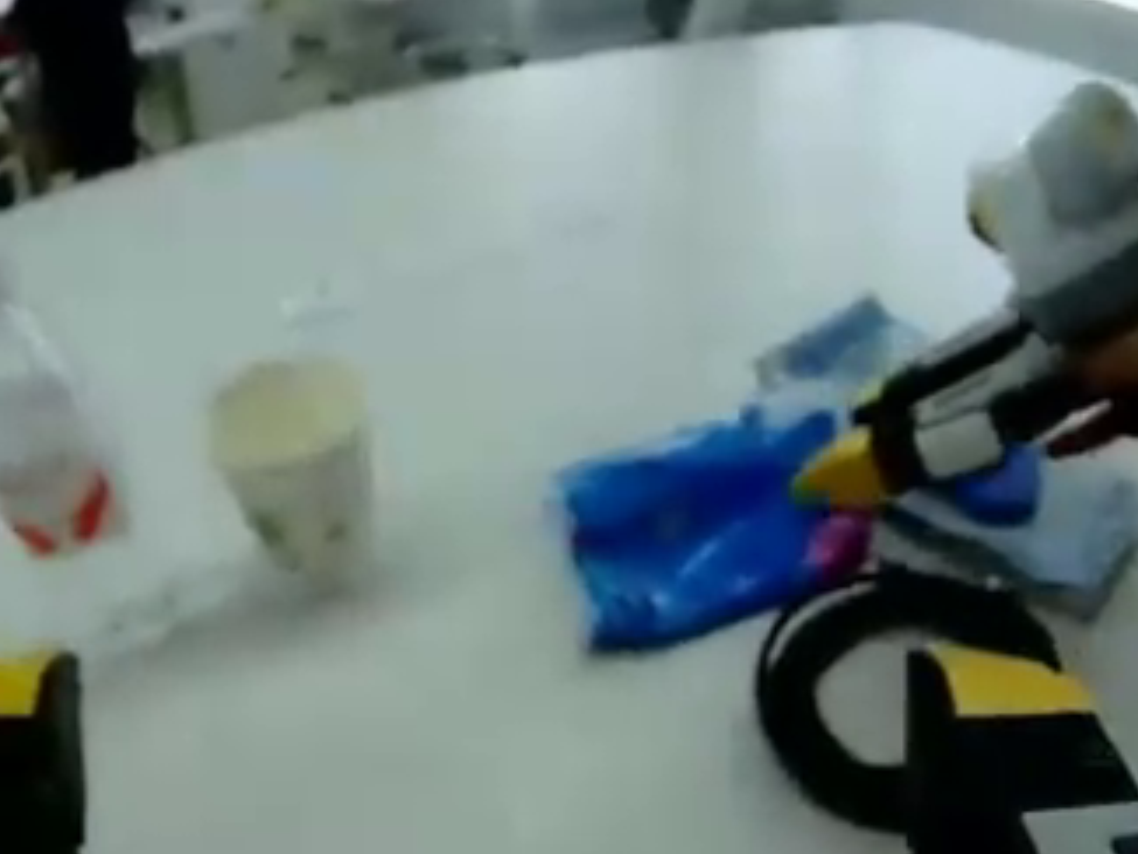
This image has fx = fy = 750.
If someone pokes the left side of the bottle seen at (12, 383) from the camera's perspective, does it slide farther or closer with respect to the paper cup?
Closer

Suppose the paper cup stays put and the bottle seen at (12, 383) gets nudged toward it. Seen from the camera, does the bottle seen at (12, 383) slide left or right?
Right

